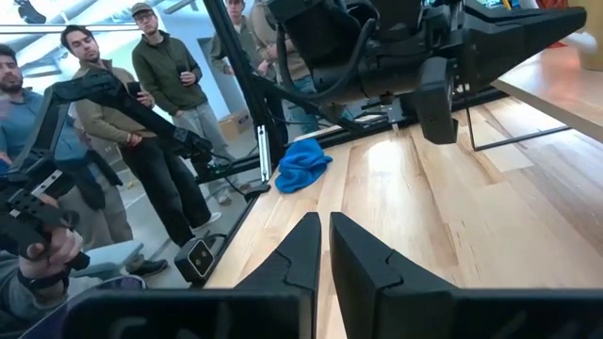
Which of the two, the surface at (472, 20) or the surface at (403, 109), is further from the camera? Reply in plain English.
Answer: Looks like the surface at (403, 109).
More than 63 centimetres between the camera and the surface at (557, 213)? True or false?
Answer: false
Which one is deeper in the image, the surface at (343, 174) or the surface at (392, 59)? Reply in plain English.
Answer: the surface at (343, 174)
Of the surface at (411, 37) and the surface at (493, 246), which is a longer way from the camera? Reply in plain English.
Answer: I'd go with the surface at (493, 246).
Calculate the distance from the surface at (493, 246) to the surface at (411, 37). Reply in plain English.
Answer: Straight line: 22.2 centimetres.
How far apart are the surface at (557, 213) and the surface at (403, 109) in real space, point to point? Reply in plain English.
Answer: approx 43.8 centimetres
